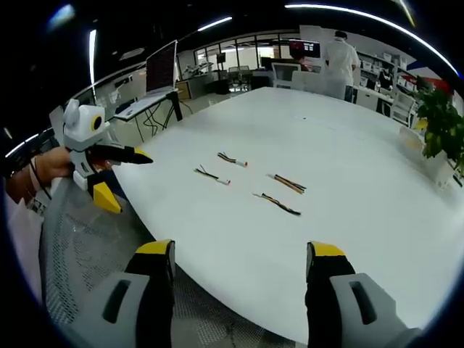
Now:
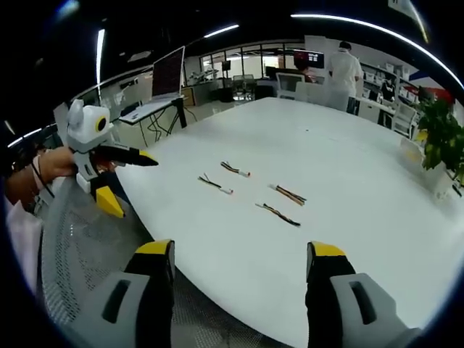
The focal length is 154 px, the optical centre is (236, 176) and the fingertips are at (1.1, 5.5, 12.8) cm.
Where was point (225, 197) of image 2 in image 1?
[222, 188]
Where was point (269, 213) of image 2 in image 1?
[268, 203]
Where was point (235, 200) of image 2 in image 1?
[233, 191]
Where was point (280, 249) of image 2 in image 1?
[279, 239]
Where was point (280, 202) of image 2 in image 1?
[279, 191]
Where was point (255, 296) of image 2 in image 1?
[255, 289]
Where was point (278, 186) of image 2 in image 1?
[277, 175]
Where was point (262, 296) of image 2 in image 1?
[262, 289]
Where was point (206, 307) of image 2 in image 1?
[207, 300]
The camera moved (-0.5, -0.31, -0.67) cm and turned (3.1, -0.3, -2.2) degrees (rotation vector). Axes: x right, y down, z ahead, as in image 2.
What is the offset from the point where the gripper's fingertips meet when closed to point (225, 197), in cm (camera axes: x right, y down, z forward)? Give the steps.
In image 1: (222, 188)
Lens distortion: small
With the camera's turn undone = (222, 188) rotated by (-3.1, 0.3, 2.2) degrees = (222, 196)
Parallax in x = 222 - 225 = -3 px, too small to triangulate
Depth ≈ 30.5 cm
Right of the camera = (x - centre x) · depth / focal length = (225 - 236) · 30.5 / 154 = -2.2 cm
Down from the camera = (y - centre y) · depth / focal length = (197 - 176) · 30.5 / 154 = 4.2 cm
From the fingertips = (right, down, depth) - fingertips = (-2.2, 4.2, 30.5) - (1.1, 5.5, 12.8) = (-3.3, -1.3, 17.7) cm
Is that point where the fingertips would close? no
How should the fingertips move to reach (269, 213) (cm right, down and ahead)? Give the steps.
In image 1: (268, 203)
Lens distortion: small
With the camera's turn undone = (268, 203) rotated by (-3.1, 0.3, 2.2) degrees = (268, 213)
Parallax in x = 268 - 269 = -1 px, too small to triangulate
Depth ≈ 26.3 cm
Right of the camera ≈ 5.8 cm
Down from the camera ≈ 6.5 cm
From the fingertips = (right, down, depth) - fingertips = (5.8, 6.5, 26.3) - (1.1, 5.5, 12.8) = (4.7, 1.0, 13.5) cm
Is that point where the fingertips would close? no
